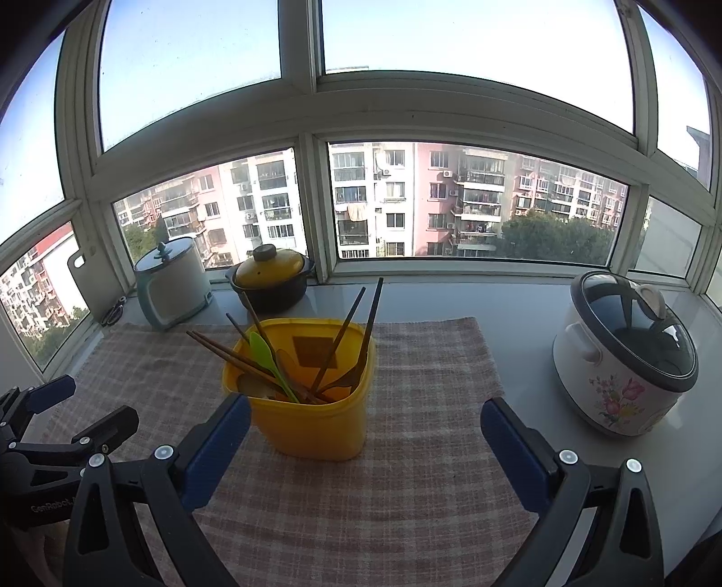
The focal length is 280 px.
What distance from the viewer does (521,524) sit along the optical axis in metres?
0.206

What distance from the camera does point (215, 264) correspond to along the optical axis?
682mm

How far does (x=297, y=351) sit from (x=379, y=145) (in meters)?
0.440

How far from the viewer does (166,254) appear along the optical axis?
0.497 m

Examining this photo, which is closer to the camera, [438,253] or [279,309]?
[279,309]

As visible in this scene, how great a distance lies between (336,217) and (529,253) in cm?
50.3

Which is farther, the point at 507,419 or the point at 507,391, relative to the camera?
the point at 507,391

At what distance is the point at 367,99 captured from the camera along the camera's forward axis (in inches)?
15.12

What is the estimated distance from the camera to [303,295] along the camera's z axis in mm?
570

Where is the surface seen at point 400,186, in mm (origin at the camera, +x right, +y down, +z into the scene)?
(81, -275, 550)

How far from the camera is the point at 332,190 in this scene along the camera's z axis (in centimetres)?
55.5

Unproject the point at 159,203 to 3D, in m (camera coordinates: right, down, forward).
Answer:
(-0.551, -0.301, 0.560)

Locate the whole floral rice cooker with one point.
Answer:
(627, 352)

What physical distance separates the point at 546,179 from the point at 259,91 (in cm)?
65.5

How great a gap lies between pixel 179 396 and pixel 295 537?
30.0 centimetres

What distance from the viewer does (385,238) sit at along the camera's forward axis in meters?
0.630

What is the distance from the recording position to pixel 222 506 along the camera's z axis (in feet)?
0.802

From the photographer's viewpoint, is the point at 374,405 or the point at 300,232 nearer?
the point at 374,405
